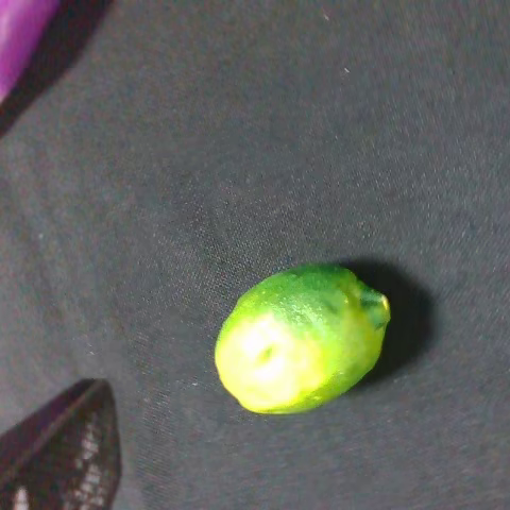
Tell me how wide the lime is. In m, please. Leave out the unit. 0.083
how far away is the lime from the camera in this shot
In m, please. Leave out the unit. 0.271
